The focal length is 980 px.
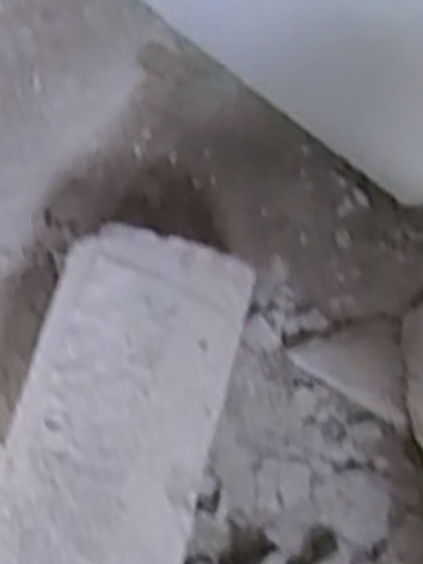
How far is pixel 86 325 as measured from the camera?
20.23 inches

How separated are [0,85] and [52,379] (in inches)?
8.27

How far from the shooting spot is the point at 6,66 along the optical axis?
615 mm

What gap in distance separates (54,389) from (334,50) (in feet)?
0.765

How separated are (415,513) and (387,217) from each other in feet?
0.565

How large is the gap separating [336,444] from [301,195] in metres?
0.150

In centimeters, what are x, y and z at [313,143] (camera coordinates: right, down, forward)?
(6.5, -8.8, 62.0)

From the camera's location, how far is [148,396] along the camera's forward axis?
0.510m

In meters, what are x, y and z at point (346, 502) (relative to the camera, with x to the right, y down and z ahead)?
(0.075, 0.122, 0.578)

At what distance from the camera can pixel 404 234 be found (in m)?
0.616

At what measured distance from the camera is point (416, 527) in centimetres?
58.1

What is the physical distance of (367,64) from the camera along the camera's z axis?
517mm

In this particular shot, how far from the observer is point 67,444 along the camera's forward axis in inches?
19.74

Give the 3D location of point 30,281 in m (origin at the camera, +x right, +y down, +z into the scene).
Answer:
(-0.108, -0.001, 0.585)

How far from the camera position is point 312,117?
591mm

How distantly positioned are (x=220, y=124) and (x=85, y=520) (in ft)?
0.838

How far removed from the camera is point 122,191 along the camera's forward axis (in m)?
0.606
